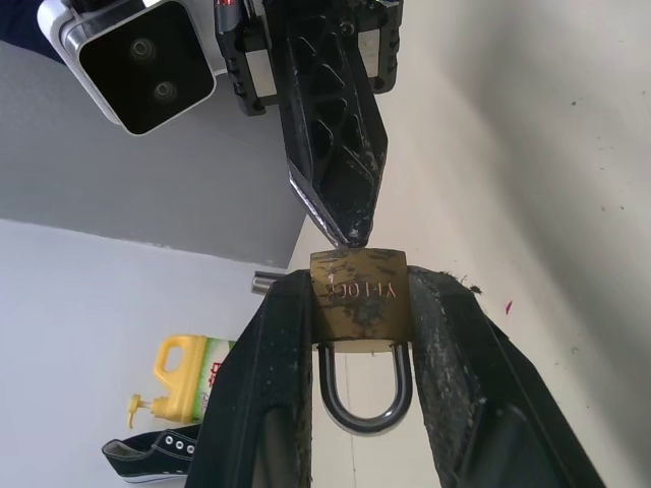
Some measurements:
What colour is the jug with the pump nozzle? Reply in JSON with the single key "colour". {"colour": "yellow"}
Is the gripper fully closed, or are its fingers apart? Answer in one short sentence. Its fingers are apart, with an object held between them.
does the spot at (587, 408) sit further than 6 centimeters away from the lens Yes.
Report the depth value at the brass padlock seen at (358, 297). ~9.3 centimeters.
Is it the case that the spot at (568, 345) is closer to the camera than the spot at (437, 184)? Yes.
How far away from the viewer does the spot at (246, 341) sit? ~7.4 centimeters.
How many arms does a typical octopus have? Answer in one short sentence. A typical octopus has eight arms.
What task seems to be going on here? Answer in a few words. Gripping a padlock
